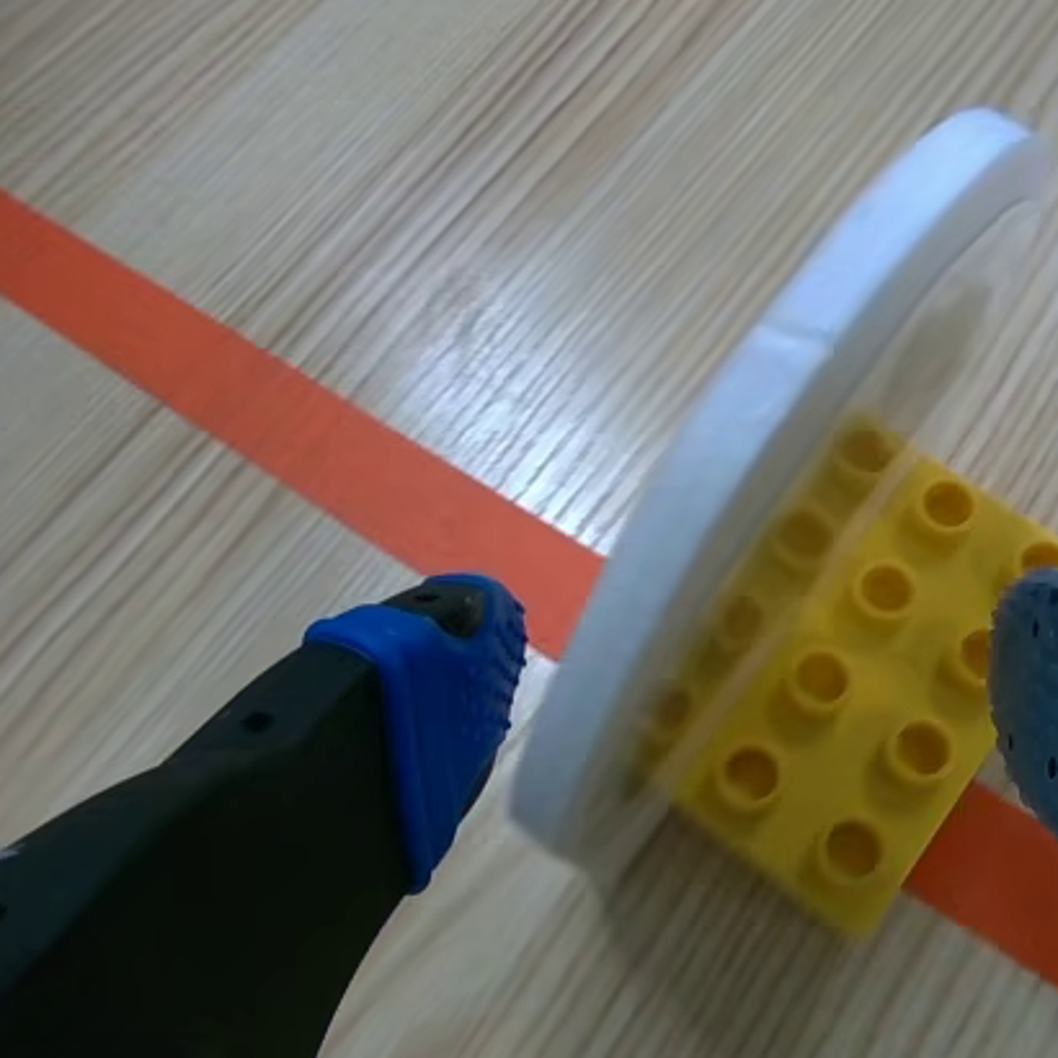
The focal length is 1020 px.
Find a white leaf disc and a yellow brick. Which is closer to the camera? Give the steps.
White leaf disc: at (798, 429), depth ≈ 7.6 cm
Yellow brick: at (863, 708), depth ≈ 13.9 cm
Compare the depths: 7.6 < 13.9
Closer: white leaf disc
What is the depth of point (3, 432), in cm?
19.8
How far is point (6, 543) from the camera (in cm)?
18.8
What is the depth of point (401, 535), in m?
0.18
